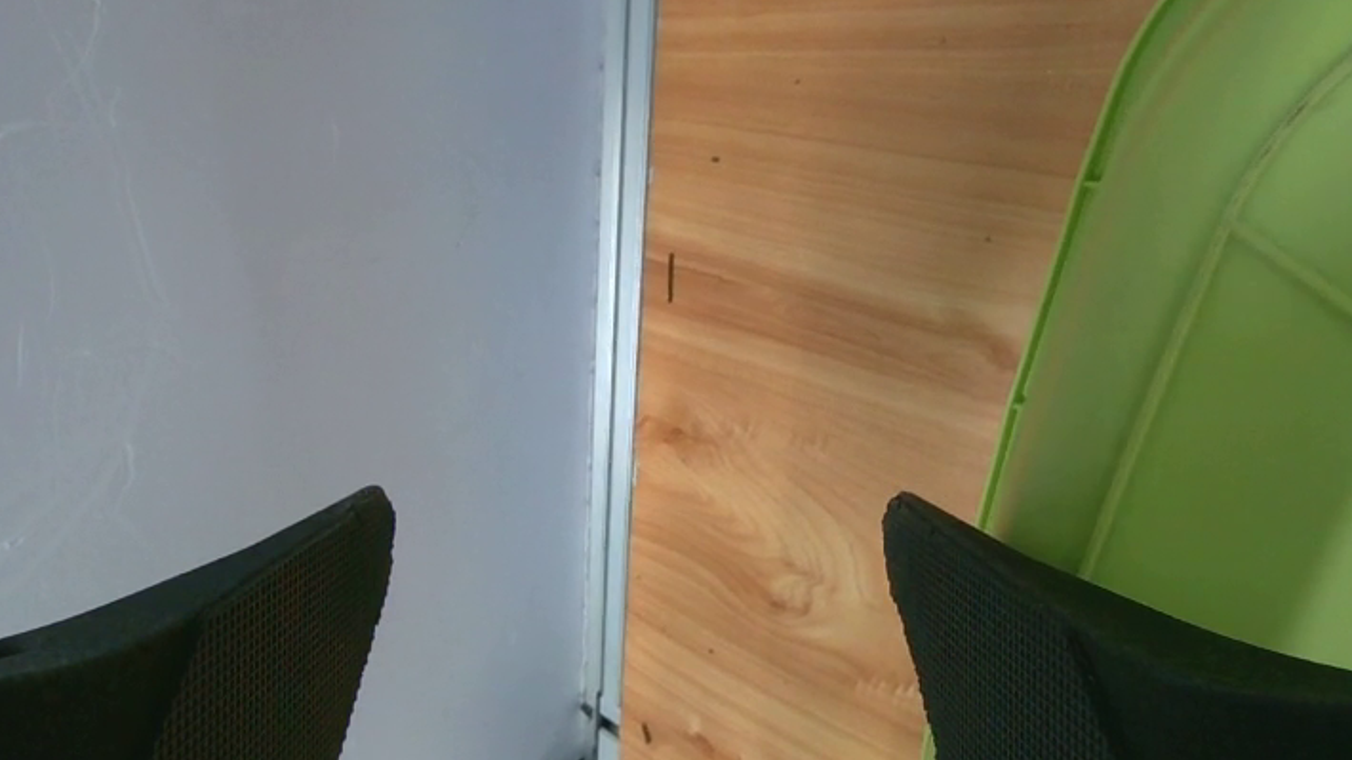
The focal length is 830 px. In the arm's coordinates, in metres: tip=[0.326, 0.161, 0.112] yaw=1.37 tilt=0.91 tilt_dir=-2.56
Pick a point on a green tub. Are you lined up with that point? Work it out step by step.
Green tub: pixel (1221, 393)
Going straight down, the gripper lands at: (884, 401)
Offset right in the picture ≈ 0.075 m
Offset up in the picture ≈ 0.019 m
Picture right, in the arm's axes = (cos(yaw), sin(yaw)) = (cos(1.37), sin(1.37)) = (0.199, 0.980)
Picture up, in the arm's axes = (-sin(yaw), cos(yaw)) = (-0.980, 0.199)
Move = offset right * picture right + offset up * picture up = 0.075 * (0.199, 0.980) + 0.019 * (-0.980, 0.199) = (-0.004, 0.077) m
Goal = tip + move = (0.326, 0.161) + (-0.004, 0.077) = (0.322, 0.238) m
Length of the move = sqrt((-0.004)^2 + 0.077^2) = 0.077 m
Lined up (within 0.02 m)? 0.077 >= 0.02, so no
